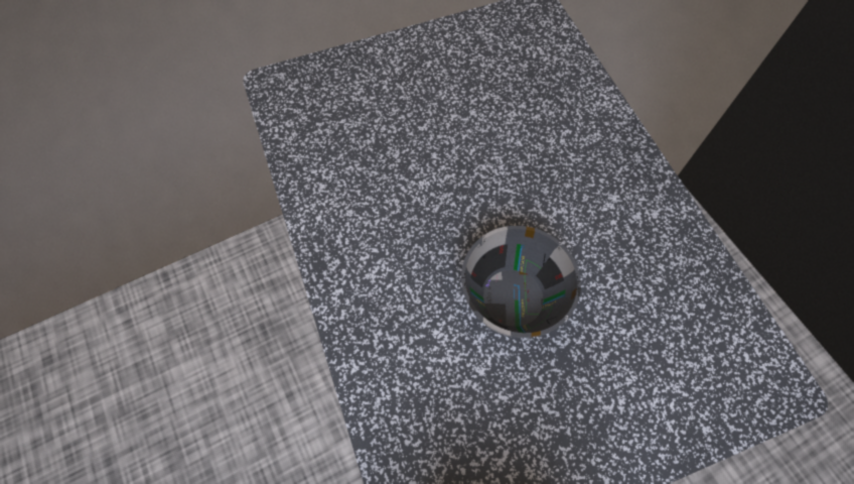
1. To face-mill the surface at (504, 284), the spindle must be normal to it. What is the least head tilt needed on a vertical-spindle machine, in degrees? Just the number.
0
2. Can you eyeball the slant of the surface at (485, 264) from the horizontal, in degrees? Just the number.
63
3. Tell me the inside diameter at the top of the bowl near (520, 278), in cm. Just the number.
7.7
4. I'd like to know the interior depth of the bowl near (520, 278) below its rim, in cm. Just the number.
3.8
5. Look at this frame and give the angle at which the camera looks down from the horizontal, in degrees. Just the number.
64
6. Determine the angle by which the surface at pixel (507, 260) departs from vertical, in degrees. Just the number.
29
